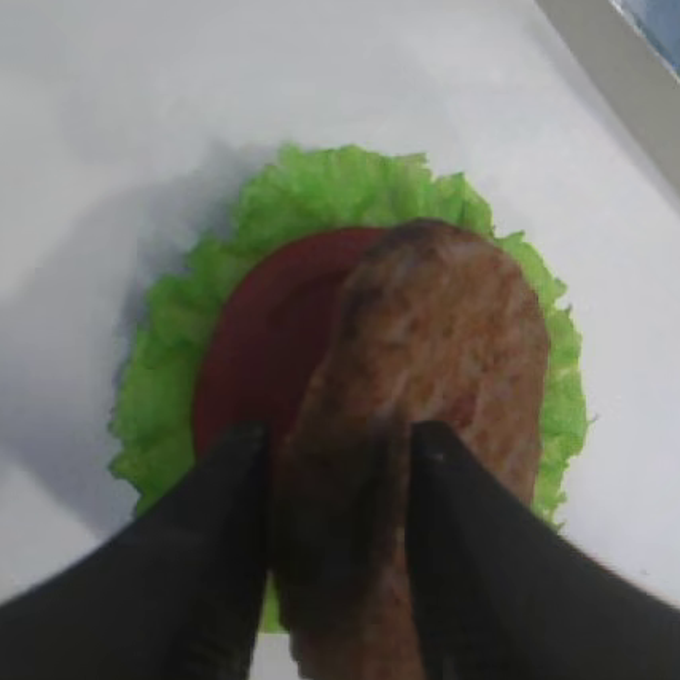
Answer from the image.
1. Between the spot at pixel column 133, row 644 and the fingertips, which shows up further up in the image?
the fingertips
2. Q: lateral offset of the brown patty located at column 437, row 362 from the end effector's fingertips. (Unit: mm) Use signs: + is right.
15
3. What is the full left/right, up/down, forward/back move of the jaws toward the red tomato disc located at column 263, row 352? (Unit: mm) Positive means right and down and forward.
-17, -7, 52
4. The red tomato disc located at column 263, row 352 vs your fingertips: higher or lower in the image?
higher
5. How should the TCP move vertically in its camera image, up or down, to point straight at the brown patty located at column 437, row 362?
up
